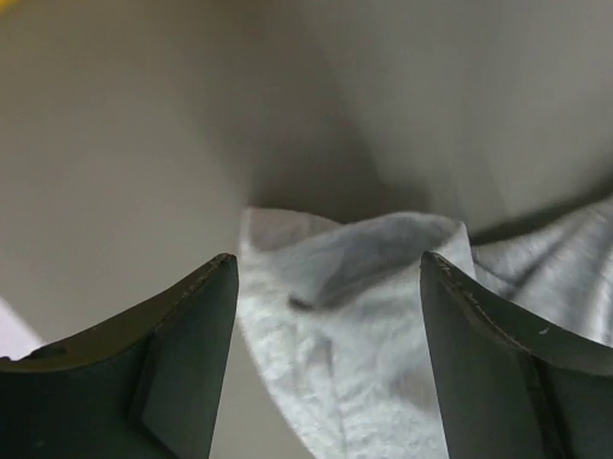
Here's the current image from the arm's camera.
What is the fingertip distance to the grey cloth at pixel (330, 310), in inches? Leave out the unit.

2.3

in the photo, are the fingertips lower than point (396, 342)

no

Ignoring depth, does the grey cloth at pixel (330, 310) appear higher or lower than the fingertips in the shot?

lower

